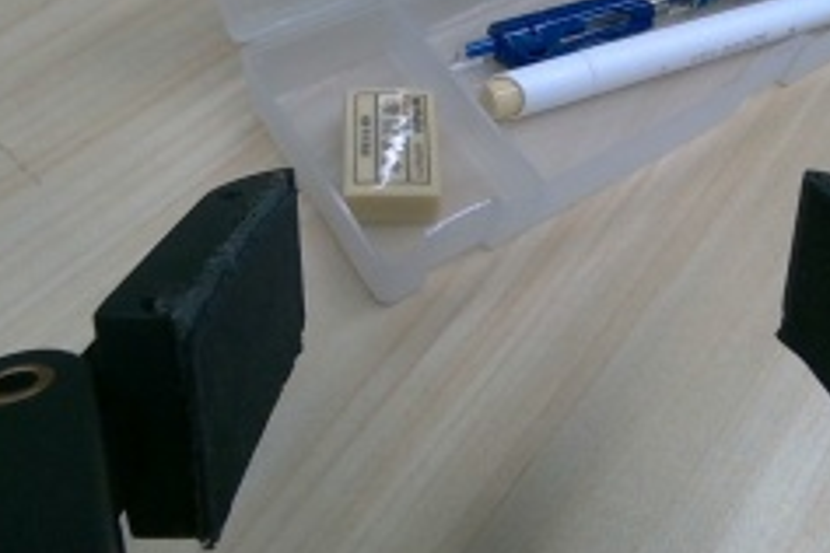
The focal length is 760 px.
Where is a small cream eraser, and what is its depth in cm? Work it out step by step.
Pixel: (390, 176)
Edge pixels: (344, 155), (436, 155)
Size in pixels = 436 - 344 = 92 px
Actual size ≈ 2.2 cm
Distance = focal length × actual size / size in pixels = 760 × 2.2 / 92 = 18.2 cm
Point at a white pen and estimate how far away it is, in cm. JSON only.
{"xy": [646, 54], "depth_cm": 21.3}
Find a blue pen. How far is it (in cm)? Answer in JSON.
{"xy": [544, 36], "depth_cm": 21.4}
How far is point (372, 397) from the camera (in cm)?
16.1
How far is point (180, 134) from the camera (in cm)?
19.5
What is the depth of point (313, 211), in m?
0.19
